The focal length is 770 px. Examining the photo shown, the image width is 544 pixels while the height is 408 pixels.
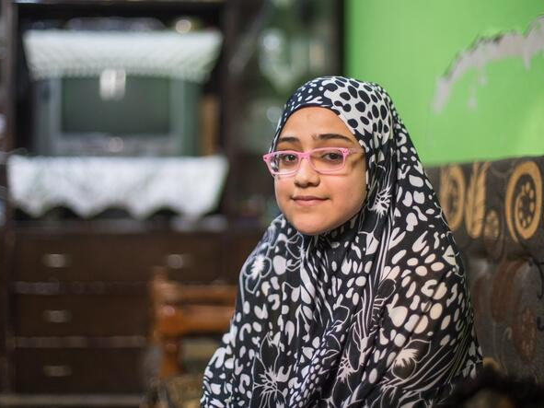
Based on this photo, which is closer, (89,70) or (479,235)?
(479,235)

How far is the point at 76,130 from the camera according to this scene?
3777 millimetres

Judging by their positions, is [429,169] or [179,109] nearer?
[429,169]

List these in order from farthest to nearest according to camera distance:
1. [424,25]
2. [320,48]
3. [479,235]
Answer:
[320,48], [424,25], [479,235]

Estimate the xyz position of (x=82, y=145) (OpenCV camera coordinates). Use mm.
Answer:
(-928, -288, 3755)

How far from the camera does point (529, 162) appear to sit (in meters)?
1.43

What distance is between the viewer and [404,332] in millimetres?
1167

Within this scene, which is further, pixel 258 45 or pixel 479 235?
pixel 258 45

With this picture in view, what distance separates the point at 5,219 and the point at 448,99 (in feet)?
7.39

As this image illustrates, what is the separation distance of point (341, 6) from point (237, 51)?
0.53 metres

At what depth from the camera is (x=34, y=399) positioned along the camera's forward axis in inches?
142

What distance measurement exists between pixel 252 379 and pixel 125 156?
8.29ft

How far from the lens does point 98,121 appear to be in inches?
150

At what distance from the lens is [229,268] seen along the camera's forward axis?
142 inches

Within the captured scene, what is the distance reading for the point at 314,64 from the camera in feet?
11.6

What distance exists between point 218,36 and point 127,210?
970 mm

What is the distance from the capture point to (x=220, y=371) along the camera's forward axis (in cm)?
149

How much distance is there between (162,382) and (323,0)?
2078 mm

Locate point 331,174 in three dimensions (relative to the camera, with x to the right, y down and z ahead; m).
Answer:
(0.10, -0.05, 1.25)

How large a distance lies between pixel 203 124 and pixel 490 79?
221cm

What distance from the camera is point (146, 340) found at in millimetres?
3586

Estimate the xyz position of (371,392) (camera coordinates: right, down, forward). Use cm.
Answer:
(15, 29, 118)

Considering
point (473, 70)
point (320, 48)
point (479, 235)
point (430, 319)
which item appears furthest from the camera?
point (320, 48)
